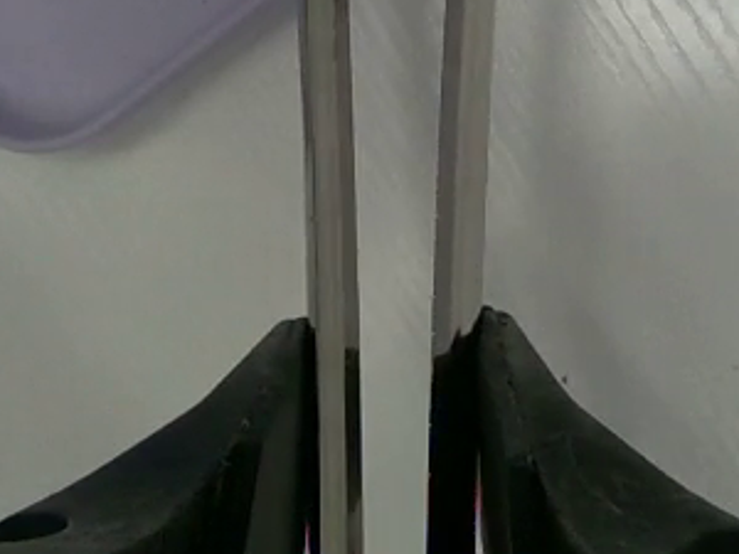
How far is pixel 713,400 from me, looking through this camera? (in mm)
about 191 millimeters
From where this photo was taken, how far away is pixel 567,45? (in mm)
about 189 millimeters
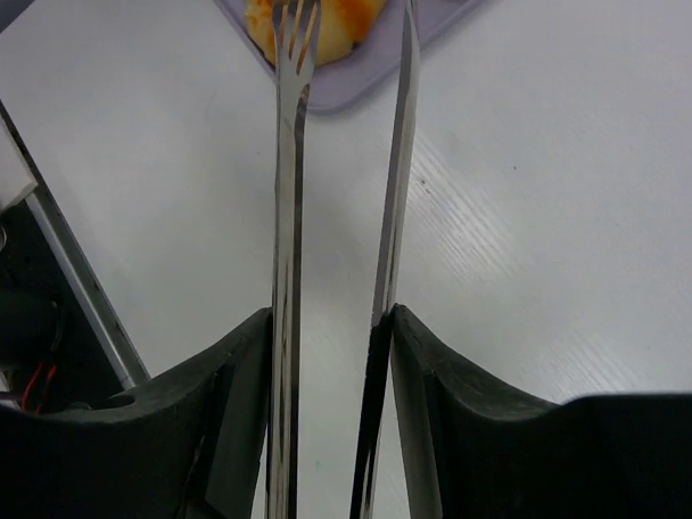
How far is pixel 150,159 from me, looking through this camera? (in mm)
about 343 millimeters
From where this photo was taken, how far away is pixel 107,326? (in mm)
about 335 millimeters
